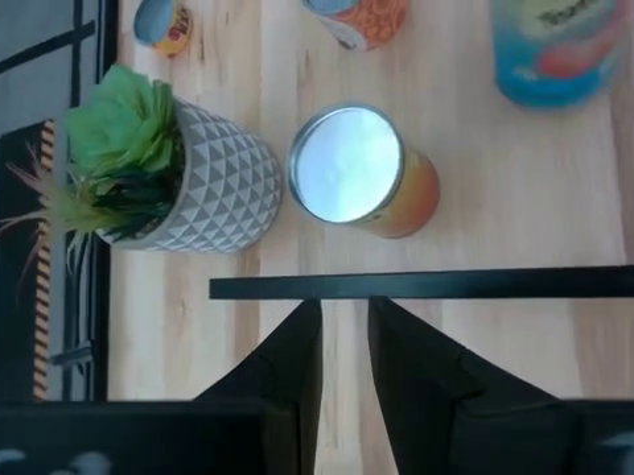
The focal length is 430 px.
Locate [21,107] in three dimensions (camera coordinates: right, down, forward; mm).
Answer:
(-1566, -690, 2202)

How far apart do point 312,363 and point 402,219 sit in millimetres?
211

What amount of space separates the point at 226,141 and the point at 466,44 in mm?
199

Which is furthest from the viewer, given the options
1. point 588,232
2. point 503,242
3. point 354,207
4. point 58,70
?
point 58,70

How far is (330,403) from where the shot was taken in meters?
0.38

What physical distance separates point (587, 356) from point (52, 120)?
241.5 cm

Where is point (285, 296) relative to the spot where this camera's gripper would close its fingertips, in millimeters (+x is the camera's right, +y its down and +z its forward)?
(-22, 8, 94)

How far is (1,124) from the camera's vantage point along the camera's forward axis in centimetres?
227.8

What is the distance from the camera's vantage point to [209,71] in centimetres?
47.8

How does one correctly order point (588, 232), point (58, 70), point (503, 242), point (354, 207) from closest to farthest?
point (354, 207), point (588, 232), point (503, 242), point (58, 70)

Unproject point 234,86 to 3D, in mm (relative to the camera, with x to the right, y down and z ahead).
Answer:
(-90, -163, 460)

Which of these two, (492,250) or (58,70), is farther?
(58,70)

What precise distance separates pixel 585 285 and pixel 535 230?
157 millimetres

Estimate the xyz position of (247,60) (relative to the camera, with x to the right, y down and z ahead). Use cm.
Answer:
(-7.4, -18.9, 45.4)

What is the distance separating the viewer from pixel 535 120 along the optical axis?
29.7cm

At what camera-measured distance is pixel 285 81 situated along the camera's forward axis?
0.43m

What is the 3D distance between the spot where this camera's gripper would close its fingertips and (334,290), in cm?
8.4

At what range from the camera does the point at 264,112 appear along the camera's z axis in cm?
43.9

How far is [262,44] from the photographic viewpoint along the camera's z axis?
1.469 feet

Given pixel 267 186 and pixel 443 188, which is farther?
pixel 267 186

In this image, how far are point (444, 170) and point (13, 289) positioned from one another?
8.063 ft

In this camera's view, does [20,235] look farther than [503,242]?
Yes

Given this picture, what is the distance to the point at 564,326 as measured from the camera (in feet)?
1.00

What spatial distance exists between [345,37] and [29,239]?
2.28 m

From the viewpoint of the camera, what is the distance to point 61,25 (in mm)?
2096

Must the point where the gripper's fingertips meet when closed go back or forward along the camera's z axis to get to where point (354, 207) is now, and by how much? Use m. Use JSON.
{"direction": "forward", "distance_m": 0.123}

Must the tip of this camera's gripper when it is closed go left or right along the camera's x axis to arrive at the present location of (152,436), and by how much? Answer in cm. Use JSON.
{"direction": "left", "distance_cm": 2.0}
